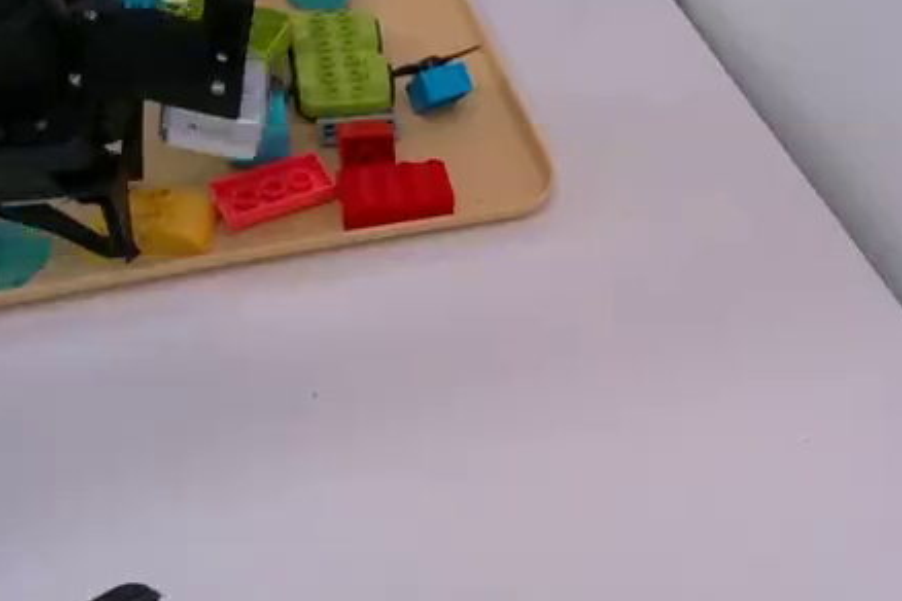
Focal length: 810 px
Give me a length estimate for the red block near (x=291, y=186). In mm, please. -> That's around 64 mm.
